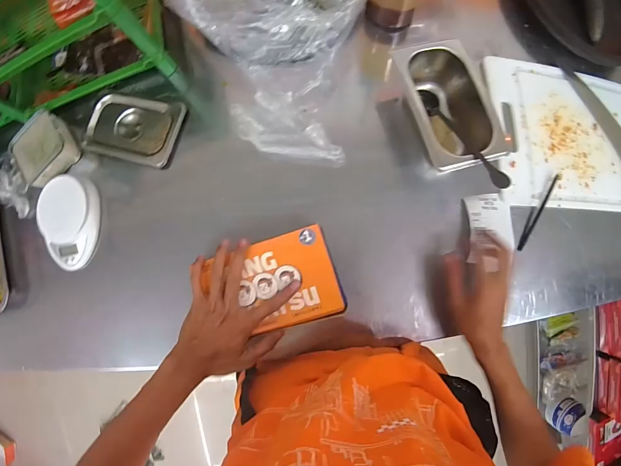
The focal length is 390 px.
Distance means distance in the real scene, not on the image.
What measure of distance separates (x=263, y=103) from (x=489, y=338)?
422 mm

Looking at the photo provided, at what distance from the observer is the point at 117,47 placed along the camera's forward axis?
1.803ft

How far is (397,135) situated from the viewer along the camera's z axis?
0.624m

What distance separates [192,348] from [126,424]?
0.414 ft

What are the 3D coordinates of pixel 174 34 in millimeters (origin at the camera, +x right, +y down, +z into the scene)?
(-240, -368, 624)

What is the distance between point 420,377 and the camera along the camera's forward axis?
0.402 metres

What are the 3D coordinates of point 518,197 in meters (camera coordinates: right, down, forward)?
(0.311, -0.058, 0.527)

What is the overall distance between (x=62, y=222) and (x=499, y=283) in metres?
0.648

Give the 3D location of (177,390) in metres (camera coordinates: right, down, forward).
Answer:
(-0.157, 0.186, 0.421)

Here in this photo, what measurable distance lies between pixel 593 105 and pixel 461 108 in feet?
0.929

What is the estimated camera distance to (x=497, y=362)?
0.430 m

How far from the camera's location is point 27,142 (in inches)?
20.48

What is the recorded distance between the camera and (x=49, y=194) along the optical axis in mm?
529

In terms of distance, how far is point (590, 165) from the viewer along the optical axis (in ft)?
1.739

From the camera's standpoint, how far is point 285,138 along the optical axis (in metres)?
0.524

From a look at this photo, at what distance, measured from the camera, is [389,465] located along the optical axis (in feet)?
0.830
